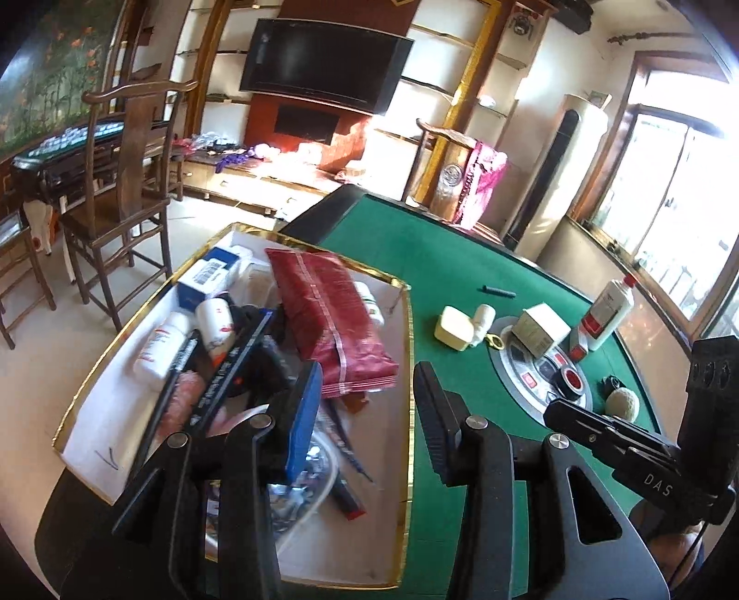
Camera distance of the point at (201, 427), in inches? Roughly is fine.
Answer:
It's 5in away.
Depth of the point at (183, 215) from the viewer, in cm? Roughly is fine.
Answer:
The camera is 174cm from the point at (183, 215).
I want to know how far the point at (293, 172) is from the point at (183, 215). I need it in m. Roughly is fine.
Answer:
0.91m
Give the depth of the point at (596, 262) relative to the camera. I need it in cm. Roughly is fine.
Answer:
I'd say 139cm.
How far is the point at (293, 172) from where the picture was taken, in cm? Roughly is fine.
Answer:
The point at (293, 172) sits about 196cm away.
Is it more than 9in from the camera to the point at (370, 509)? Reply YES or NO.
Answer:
NO
